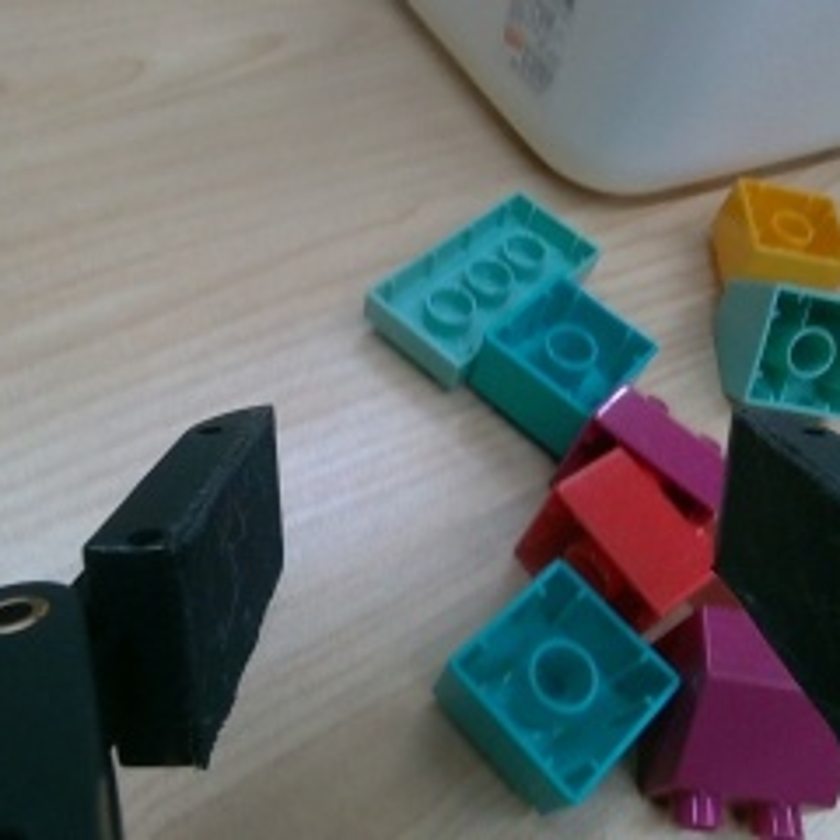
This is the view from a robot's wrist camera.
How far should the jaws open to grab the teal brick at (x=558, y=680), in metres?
Close to 0.033 metres.
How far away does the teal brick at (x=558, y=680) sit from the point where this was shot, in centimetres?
Approximately 14.5 centimetres.
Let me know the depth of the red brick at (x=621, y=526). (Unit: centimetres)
The camera is 14.8 centimetres from the red brick at (x=621, y=526).
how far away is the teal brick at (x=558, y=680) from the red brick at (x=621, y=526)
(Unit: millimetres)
~32 millimetres
